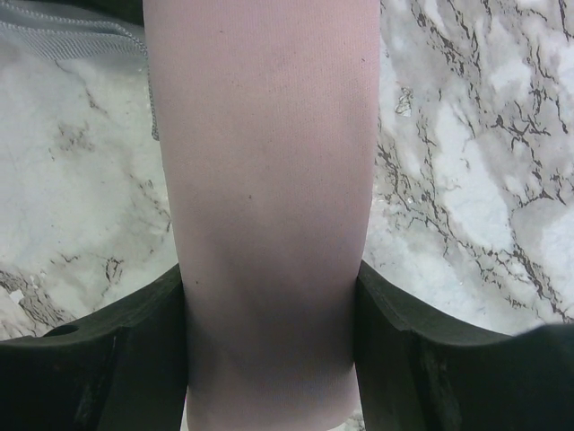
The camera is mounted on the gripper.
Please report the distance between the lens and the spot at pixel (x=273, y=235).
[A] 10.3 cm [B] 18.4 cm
A

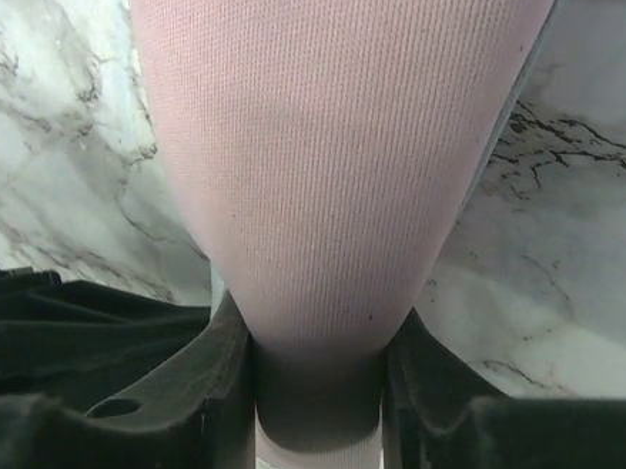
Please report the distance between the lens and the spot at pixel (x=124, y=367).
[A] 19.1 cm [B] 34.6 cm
A

